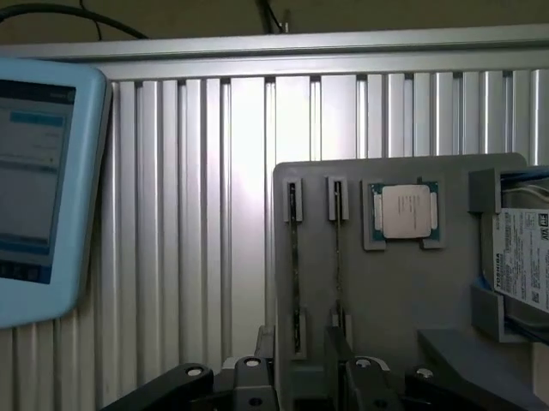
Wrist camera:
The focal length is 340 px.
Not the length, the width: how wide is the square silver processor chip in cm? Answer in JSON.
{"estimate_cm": 3.9}
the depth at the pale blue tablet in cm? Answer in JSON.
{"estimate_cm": 27.1}
